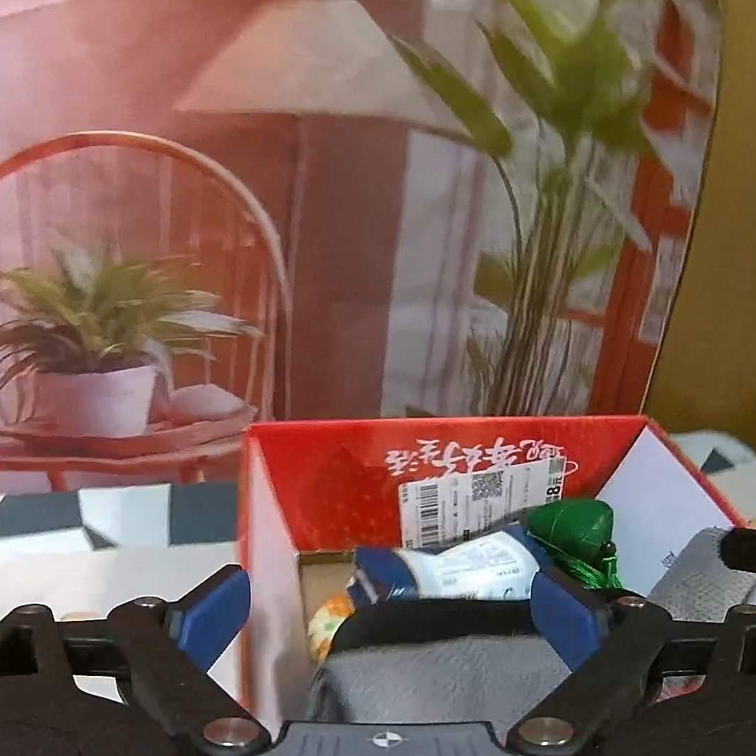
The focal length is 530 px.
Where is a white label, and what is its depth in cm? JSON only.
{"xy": [447, 508], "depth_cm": 36.9}
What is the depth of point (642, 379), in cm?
66.5
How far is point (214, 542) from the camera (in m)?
0.399
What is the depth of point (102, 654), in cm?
8.2
